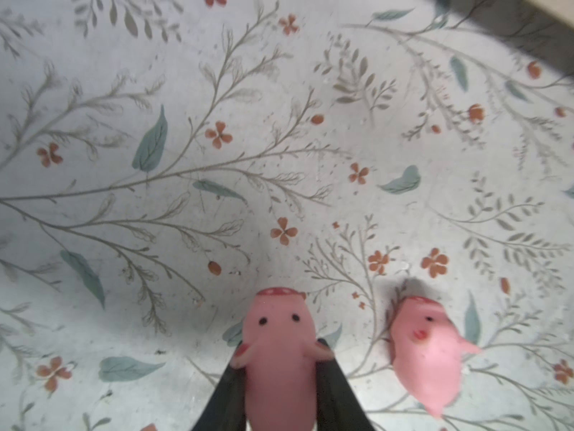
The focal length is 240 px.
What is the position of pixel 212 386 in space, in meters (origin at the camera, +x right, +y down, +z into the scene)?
(-0.040, 0.084, 0.127)

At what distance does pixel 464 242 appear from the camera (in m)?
0.151

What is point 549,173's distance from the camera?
16.1 cm

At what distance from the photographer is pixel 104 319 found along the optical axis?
122 mm

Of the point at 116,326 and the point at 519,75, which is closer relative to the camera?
the point at 116,326

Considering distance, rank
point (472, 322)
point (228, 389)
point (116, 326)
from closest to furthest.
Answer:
point (228, 389)
point (116, 326)
point (472, 322)

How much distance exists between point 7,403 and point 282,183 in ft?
0.556

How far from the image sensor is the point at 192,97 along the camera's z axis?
0.134m

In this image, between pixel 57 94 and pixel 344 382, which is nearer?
pixel 344 382

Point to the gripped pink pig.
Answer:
[278, 324]

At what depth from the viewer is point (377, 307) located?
0.463 feet

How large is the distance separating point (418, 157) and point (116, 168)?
0.174m

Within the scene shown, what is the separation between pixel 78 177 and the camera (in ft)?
0.408

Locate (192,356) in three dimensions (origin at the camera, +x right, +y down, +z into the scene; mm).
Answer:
(-50, 70, 126)

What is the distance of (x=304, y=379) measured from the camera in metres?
0.077

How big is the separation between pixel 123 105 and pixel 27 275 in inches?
3.71

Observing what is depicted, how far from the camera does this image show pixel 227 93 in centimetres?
13.7

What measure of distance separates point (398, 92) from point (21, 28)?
0.212m
